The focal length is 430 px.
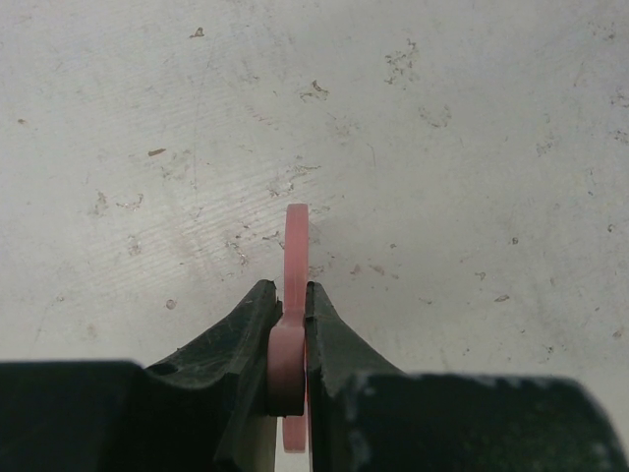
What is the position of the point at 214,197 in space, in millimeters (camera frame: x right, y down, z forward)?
(-72, -28, 307)

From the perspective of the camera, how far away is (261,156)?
0.31m

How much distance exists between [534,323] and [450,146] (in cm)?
14.8

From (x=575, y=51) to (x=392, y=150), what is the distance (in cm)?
16.7

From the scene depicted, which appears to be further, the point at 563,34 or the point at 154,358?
the point at 563,34

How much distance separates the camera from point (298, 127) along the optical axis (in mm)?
314

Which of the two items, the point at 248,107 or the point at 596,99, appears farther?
the point at 596,99

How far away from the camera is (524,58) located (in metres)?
0.33

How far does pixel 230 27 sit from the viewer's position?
313 millimetres

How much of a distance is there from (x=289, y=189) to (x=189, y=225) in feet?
0.25

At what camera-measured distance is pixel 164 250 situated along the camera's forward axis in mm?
303

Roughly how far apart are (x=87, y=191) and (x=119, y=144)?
1.60 inches

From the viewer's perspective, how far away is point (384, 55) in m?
0.32

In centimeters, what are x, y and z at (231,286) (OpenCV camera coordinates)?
(-6.0, 3.7, 30.6)

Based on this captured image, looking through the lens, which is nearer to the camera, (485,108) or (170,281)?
(170,281)

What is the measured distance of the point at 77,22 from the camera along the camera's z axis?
304 millimetres

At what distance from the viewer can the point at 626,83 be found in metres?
0.34
